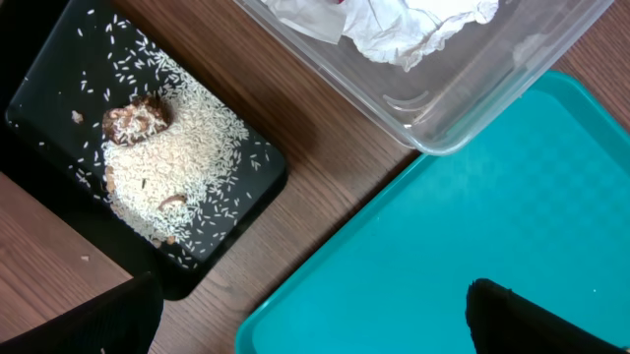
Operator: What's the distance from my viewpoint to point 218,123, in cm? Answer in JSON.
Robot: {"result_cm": 30.3}
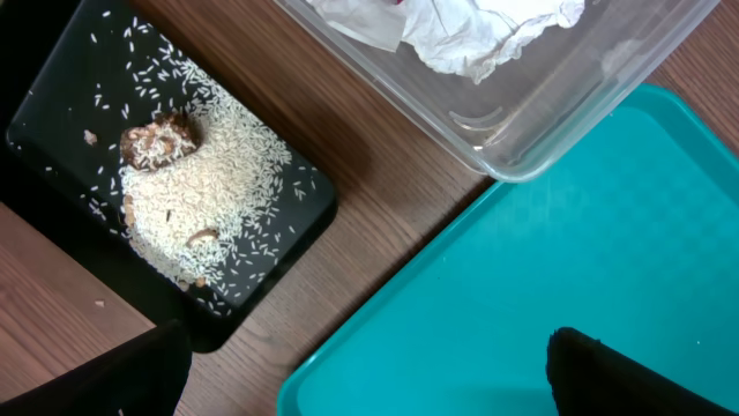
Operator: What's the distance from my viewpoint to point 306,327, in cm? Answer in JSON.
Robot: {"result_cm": 33.6}
